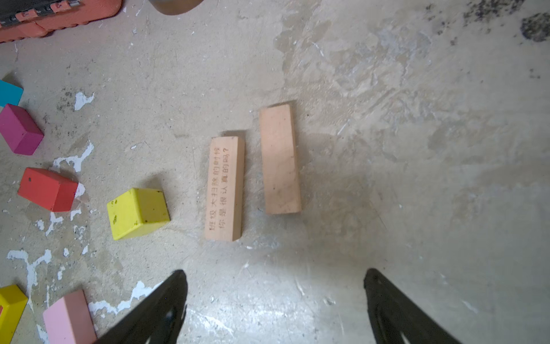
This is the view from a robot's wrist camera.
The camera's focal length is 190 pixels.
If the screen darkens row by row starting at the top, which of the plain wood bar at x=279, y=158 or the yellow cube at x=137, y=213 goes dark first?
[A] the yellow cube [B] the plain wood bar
B
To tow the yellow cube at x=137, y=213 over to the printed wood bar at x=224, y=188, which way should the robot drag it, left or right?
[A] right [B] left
A
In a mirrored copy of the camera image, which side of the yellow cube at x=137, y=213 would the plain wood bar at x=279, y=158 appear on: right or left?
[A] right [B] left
B
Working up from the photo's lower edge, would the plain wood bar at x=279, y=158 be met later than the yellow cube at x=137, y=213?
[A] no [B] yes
B
